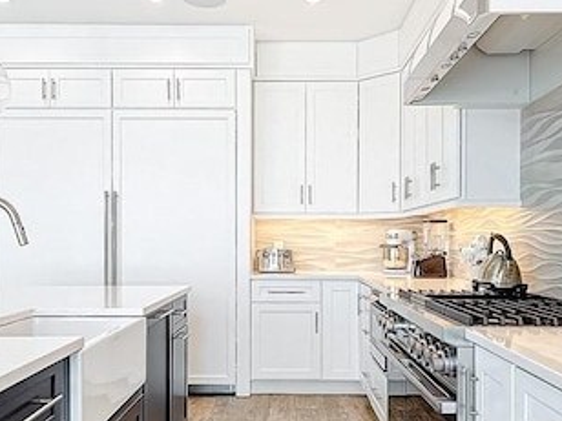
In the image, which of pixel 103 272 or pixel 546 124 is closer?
pixel 546 124

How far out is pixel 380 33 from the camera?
512 cm

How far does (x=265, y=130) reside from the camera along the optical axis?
5.29 m

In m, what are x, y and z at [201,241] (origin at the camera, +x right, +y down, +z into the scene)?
(-0.60, 0.24, 4.96)

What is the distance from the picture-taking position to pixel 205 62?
4993mm

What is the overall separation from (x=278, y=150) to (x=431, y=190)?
60.8 inches

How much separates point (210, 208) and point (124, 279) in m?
0.84

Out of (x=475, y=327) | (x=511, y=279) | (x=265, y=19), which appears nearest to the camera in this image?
(x=475, y=327)

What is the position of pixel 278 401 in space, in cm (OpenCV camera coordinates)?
(-2, 140, 476)

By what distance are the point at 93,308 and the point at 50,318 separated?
0.18m

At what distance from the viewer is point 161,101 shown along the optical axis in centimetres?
499

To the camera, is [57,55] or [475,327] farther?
[57,55]

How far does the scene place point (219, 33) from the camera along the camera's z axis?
499 cm

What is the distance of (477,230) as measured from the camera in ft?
13.5

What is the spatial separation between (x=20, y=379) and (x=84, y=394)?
385 millimetres

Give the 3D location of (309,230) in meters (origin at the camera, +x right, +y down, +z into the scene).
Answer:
(0.24, 0.18, 5.60)

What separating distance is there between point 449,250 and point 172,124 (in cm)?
225

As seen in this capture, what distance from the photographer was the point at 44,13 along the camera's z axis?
15.6 ft

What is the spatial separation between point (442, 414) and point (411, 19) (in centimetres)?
322

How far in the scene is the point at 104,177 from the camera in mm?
4969

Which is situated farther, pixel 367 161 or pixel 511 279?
pixel 367 161

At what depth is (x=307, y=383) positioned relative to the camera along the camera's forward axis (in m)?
4.99

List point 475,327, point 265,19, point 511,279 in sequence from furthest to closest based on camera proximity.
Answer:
point 265,19
point 511,279
point 475,327
